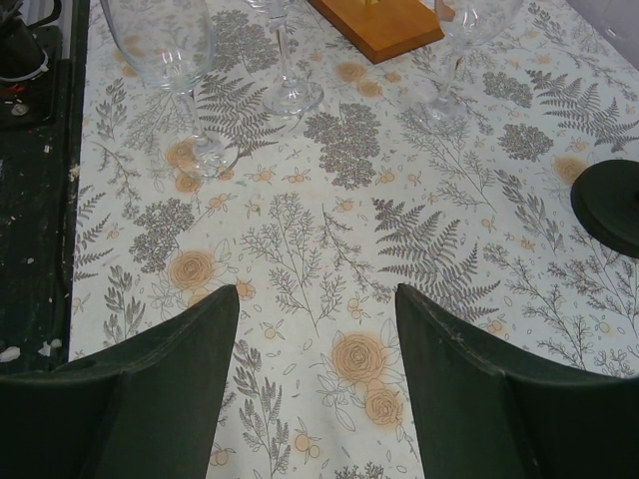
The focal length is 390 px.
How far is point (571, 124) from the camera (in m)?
0.460
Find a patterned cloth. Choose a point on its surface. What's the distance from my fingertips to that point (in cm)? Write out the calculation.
Where the fingertips would meet: at (316, 294), depth ≈ 14.9 cm
Patterned cloth: at (315, 309), depth ≈ 34.6 cm
Ahead = object depth − fingertip depth = 34.6 − 14.9 = 19.7 cm
Right of the fingertips ≈ -0.3 cm
Down from the fingertips ≈ 3.9 cm
Straight-line distance = √(ahead² + right² + down²) = √(19.7² + (-0.3)² + 3.9²) = 20.1 cm
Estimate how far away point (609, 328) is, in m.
0.336
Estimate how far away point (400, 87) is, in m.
0.492
